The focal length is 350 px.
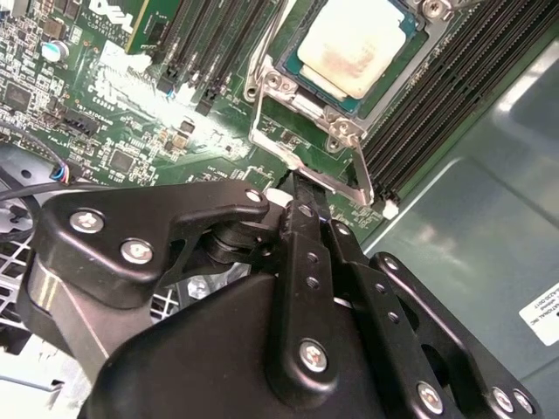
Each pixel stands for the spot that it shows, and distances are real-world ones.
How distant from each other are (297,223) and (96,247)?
6.7cm

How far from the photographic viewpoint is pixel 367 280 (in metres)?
0.10

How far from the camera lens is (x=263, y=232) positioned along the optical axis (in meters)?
0.12

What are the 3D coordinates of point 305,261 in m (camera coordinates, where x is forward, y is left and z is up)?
(0.090, -0.007, -0.014)

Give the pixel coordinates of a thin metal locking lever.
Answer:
(361,178)

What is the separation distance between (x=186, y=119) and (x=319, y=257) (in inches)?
5.10

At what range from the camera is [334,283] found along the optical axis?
4.21 inches

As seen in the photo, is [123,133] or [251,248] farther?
[123,133]

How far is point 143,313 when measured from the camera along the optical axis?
0.228 feet

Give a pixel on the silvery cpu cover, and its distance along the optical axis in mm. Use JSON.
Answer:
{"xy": [398, 78], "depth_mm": 184}

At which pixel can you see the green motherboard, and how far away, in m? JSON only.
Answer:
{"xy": [130, 123], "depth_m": 0.189}

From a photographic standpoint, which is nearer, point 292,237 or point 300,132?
point 292,237

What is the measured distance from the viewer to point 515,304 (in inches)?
5.52

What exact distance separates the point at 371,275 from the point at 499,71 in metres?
0.16

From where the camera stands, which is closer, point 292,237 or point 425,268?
point 292,237

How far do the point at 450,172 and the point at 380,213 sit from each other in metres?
0.05

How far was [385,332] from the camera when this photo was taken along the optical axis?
0.254 feet

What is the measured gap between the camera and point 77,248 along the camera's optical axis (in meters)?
0.06

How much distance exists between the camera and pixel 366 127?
7.76 inches

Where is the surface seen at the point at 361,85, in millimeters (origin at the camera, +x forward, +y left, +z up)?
(178, -43, 63)
